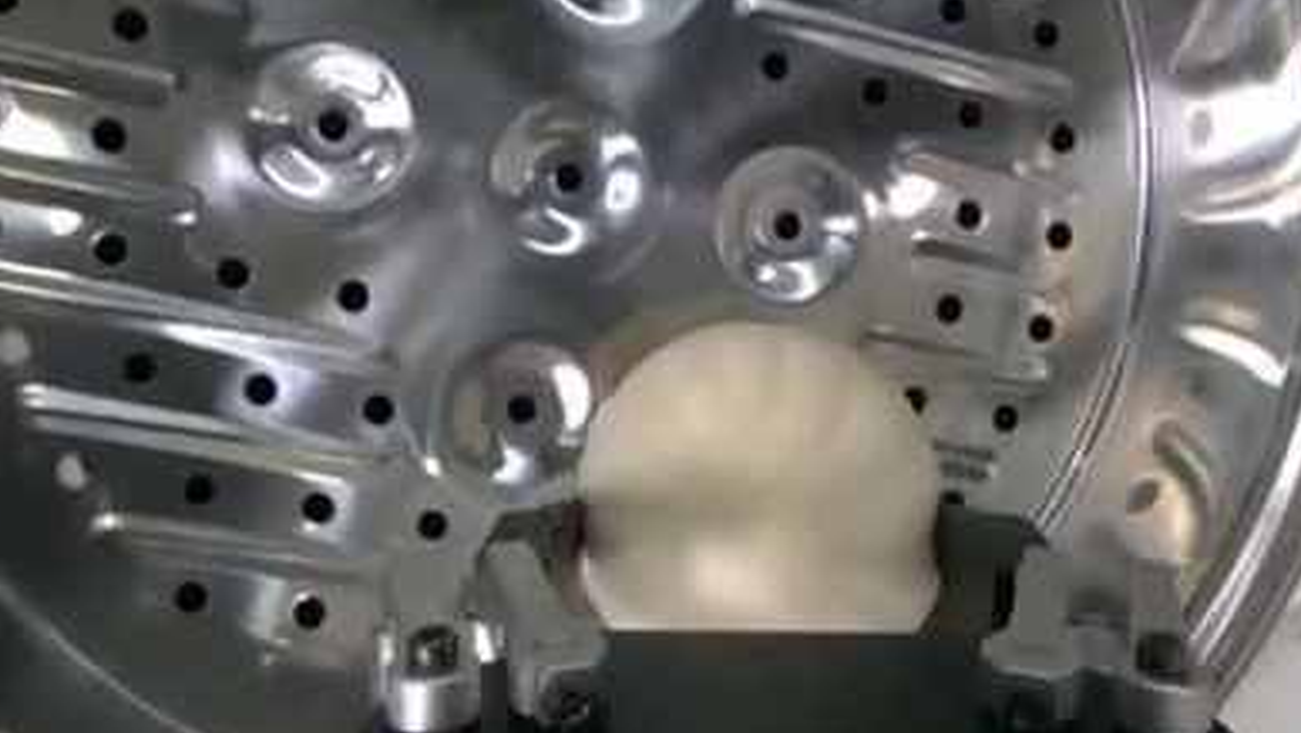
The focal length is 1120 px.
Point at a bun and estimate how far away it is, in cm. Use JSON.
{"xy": [751, 475], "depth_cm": 22.9}
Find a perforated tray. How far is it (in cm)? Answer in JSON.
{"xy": [294, 149], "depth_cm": 23.4}
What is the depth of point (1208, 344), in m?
0.237
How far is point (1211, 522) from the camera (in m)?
0.218
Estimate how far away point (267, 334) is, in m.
0.236
